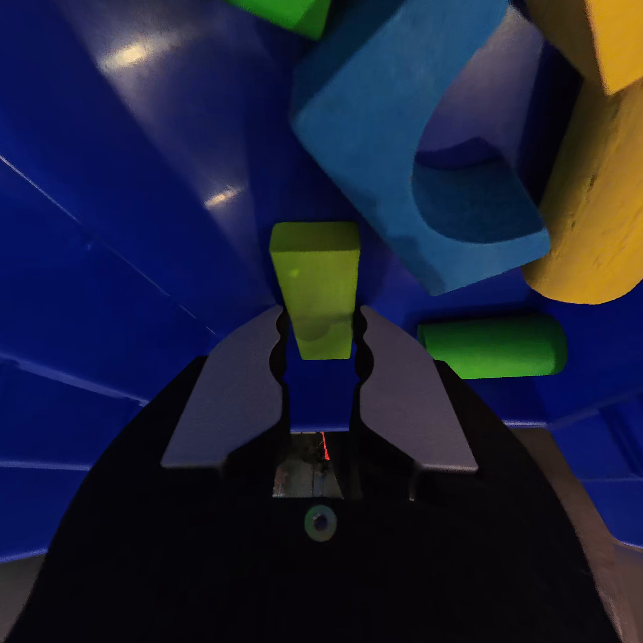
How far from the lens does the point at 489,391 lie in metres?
0.167

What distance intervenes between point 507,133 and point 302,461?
8.013ft

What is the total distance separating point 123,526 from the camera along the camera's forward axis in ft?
0.168

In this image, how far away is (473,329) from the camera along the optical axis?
139 mm

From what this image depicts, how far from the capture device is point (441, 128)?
74mm

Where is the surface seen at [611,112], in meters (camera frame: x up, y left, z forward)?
(0.038, -0.052, 0.051)

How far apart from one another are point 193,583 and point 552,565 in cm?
5.9

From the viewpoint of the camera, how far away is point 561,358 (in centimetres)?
12.9

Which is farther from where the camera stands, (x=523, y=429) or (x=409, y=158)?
(x=523, y=429)

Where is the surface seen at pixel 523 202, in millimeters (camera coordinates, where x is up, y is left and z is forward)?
(29, -49, 69)

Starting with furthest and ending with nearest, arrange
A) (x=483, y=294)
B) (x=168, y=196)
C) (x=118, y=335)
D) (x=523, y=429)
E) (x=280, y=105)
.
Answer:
1. (x=523, y=429)
2. (x=483, y=294)
3. (x=118, y=335)
4. (x=168, y=196)
5. (x=280, y=105)

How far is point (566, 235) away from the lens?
7.0 centimetres

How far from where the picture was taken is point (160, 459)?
6.2 centimetres

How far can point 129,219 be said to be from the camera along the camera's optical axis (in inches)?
3.94

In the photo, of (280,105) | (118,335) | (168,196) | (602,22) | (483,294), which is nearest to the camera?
(602,22)

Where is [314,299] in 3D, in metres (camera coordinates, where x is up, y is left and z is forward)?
(0.009, 0.003, 0.117)

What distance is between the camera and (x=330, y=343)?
14.7 centimetres

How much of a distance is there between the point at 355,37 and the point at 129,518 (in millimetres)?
88

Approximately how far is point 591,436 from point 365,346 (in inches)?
4.66

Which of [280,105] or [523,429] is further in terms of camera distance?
[523,429]

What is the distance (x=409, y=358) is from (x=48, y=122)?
121 millimetres

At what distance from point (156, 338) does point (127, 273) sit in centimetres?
3.1

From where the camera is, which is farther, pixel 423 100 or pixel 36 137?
pixel 36 137
